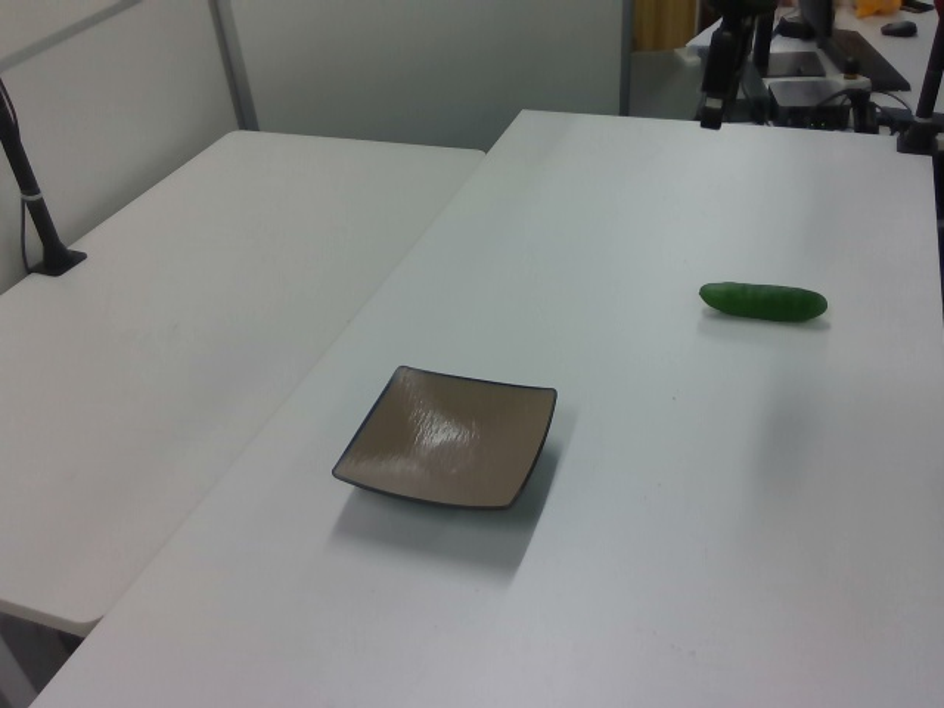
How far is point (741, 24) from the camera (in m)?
0.910
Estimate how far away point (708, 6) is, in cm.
92.2
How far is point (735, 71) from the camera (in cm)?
93.2
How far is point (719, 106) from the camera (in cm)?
94.3
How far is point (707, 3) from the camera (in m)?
0.923
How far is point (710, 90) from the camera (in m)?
0.920
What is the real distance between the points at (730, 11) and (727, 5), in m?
0.006
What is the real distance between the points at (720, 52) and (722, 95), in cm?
4.2
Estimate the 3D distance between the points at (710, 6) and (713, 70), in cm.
6.9
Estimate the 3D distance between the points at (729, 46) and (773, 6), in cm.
6.8
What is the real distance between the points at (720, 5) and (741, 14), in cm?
2.3
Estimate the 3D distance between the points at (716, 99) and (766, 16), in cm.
9.1
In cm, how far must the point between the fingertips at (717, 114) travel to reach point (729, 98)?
4.4
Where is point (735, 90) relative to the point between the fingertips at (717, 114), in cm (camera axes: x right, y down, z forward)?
2.6, -3.2, 2.1
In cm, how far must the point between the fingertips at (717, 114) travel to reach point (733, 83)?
4.9
